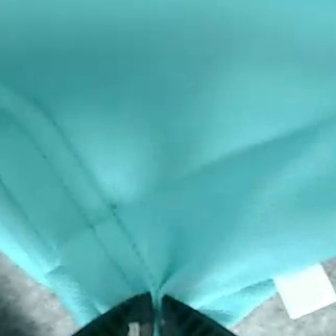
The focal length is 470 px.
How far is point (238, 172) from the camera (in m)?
0.126
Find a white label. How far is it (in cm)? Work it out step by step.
Position in the image: (306, 290)
Opposite edges: (281, 300), (329, 280)
Size in the image = √((329 - 281)² + (300 - 280)²) = 52 px
Actual size ≈ 1.8 cm
Distance = focal length · actual size / size in the image = 470 · 1.8 / 52 = 16.3 cm
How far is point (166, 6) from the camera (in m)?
0.107
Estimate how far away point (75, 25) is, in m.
0.105
